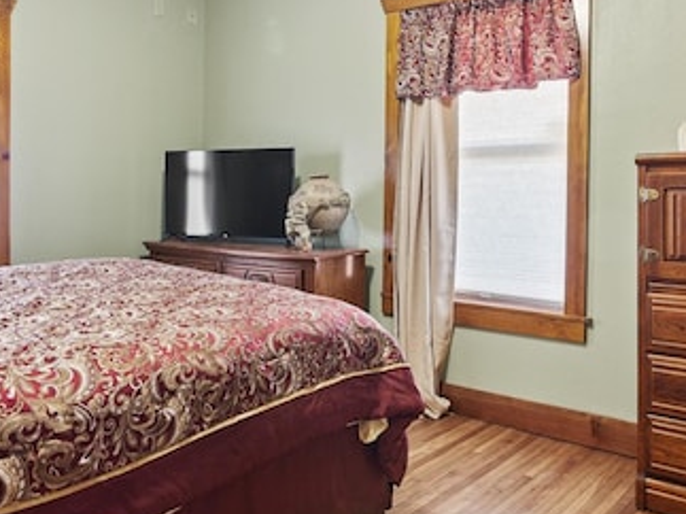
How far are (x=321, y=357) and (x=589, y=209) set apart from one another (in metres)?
1.78

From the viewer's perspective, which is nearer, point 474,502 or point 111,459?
point 111,459

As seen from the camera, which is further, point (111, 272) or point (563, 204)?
point (563, 204)

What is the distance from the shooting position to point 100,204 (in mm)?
4330

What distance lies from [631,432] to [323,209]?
193cm

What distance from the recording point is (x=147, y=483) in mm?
1469

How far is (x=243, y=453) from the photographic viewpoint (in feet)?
5.54

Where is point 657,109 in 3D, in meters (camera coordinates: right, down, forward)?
(1.37, -0.65, 2.95)

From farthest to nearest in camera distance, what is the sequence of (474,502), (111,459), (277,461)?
(474,502), (277,461), (111,459)

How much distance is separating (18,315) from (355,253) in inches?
83.7

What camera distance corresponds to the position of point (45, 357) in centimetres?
150

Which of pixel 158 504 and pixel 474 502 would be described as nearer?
pixel 158 504

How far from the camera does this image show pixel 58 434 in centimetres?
133

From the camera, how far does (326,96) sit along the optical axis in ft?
13.6

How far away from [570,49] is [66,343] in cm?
258

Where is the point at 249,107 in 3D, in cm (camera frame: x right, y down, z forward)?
(-65, -103, 458)

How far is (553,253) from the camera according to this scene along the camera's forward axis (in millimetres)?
3373

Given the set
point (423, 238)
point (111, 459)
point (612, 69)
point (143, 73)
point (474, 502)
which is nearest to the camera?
point (111, 459)

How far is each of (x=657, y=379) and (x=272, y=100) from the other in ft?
9.63

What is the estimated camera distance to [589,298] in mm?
3179

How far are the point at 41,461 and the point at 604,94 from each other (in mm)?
2779

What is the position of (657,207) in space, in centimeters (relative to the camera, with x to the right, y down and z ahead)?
(114, -18, 246)

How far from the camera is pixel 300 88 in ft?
14.0
